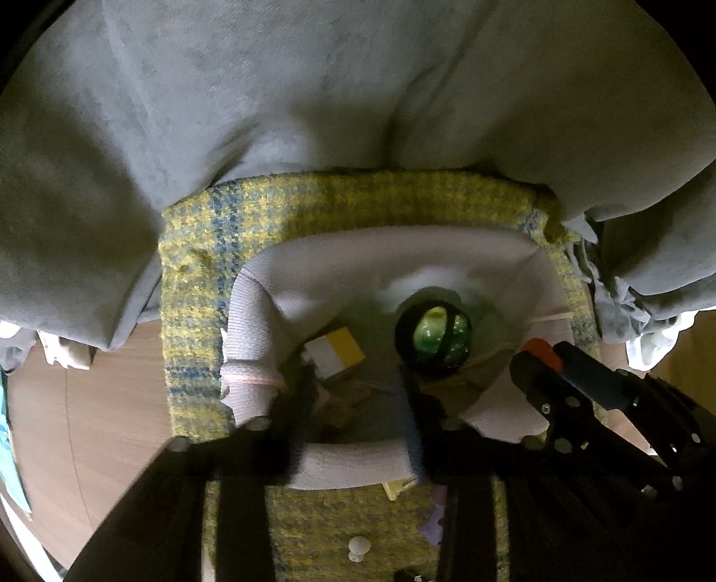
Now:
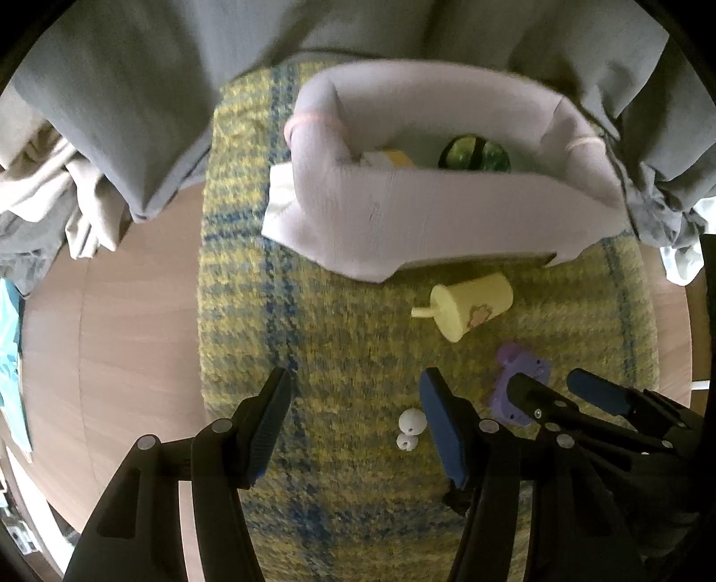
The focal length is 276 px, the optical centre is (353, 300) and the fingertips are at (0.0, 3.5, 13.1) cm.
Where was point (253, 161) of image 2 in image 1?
[203, 312]
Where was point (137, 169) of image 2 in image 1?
[92, 326]
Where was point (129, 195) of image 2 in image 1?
[91, 342]
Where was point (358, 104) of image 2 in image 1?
[294, 312]
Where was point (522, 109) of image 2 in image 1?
[486, 265]
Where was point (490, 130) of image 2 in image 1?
[447, 285]
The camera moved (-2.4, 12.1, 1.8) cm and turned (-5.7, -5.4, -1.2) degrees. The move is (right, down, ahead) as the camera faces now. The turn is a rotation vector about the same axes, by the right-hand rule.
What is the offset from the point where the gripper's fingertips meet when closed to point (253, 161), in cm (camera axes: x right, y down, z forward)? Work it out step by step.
Same point in image 1: (203, 312)
Lens distortion: too large to triangulate
Depth by eye ~ 23.5 cm
Right of the camera ~ -9.8 cm
Down from the camera ~ -13.7 cm
Offset = (right, down, depth) - fingertips = (-9.8, -13.7, 23.5) - (0.0, 3.5, 13.1) = (-9.8, -17.2, 10.4) cm
Would the fingertips close on that exact spot? no
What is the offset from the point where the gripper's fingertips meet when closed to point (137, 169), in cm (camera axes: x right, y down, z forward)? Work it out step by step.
Same point in image 1: (92, 326)
Lens distortion: too large to triangulate
Depth by eye ~ 18.1 cm
Right of the camera ~ -20.8 cm
Down from the camera ~ -12.7 cm
Offset = (right, down, depth) - fingertips = (-20.8, -12.7, 18.1) - (0.0, 3.5, 13.1) = (-20.8, -16.2, 5.0) cm
Would the fingertips close on that exact spot? no
